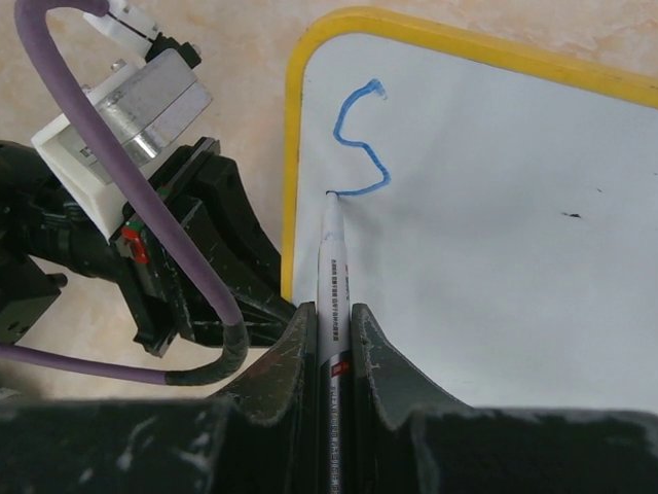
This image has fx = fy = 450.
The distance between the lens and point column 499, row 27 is 340 millimeters.
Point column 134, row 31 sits 165 millimeters from the camera.
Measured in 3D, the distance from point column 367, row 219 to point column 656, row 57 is 301 millimeters.
